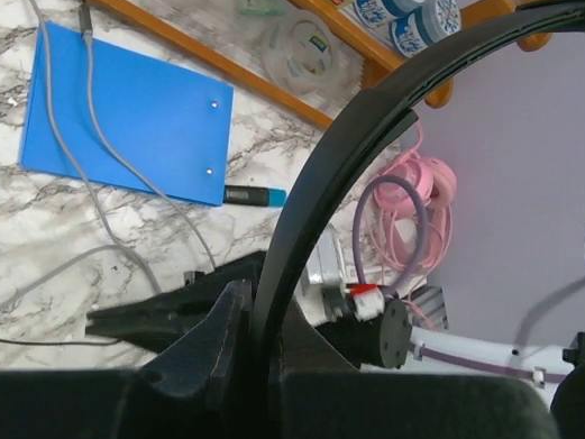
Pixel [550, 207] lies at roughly seventy-three centimetres from the camera.
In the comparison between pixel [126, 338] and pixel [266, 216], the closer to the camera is pixel [126, 338].
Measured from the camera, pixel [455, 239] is eighty-six centimetres away.
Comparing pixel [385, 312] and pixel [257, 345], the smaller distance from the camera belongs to pixel [257, 345].
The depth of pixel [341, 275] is twenty-nine centimetres.
